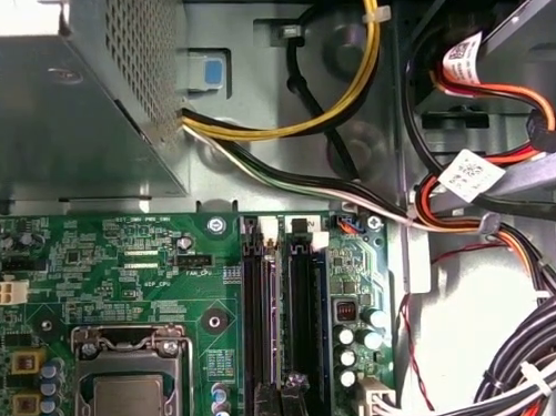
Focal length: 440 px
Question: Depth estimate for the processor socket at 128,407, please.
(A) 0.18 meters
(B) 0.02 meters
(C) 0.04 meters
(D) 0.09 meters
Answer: A

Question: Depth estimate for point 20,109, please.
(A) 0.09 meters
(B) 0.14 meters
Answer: A

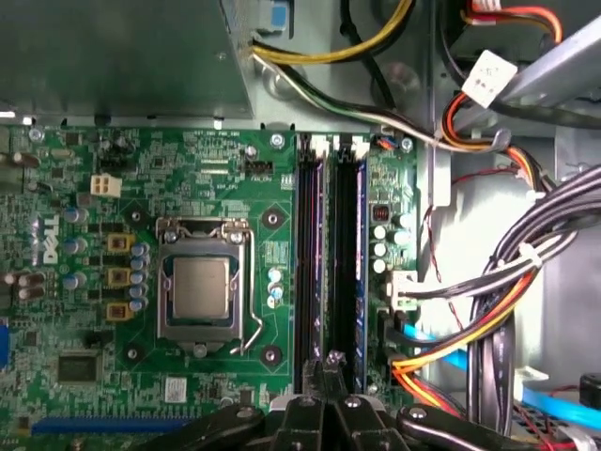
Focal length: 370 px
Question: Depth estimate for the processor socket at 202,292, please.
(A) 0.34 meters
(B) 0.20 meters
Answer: B

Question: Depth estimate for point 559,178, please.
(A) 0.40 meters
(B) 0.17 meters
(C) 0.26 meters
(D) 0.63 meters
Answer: B

